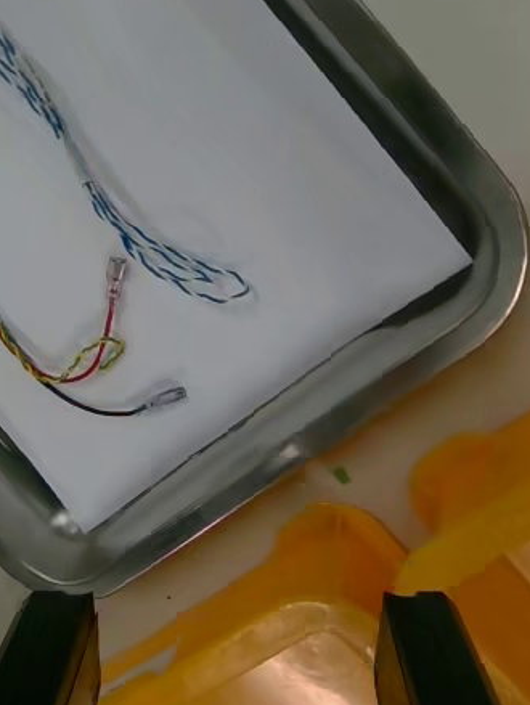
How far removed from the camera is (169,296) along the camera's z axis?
252mm

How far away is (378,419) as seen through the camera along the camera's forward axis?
0.259m

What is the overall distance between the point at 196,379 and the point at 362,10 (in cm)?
15.0

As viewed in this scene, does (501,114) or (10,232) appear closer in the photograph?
(501,114)

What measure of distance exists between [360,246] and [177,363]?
0.291 feet

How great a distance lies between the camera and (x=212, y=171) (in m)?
0.231

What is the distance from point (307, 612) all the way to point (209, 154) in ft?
0.530

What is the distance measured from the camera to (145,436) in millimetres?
277

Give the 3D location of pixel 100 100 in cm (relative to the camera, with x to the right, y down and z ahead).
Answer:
(-6.2, -9.5, 22.9)

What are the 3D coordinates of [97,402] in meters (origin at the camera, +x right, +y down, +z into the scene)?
(-0.073, 0.021, 0.276)

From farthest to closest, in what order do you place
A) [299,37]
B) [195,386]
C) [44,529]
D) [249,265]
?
[44,529]
[195,386]
[249,265]
[299,37]

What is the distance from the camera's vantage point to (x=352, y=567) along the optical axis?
0.242 m

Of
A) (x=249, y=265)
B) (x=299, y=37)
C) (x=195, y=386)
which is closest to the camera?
(x=299, y=37)

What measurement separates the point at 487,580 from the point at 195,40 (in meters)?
0.224

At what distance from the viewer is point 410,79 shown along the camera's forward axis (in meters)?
0.189

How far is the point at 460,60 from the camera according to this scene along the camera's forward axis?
0.206m

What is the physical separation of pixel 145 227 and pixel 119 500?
12.6 centimetres

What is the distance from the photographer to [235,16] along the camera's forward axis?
0.210 meters

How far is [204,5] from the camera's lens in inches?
8.28

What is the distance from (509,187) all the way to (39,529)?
241mm

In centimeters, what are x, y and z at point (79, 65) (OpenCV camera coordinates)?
(-6.9, -10.7, 22.6)

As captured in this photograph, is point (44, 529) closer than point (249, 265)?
No

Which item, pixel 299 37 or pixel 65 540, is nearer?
pixel 299 37
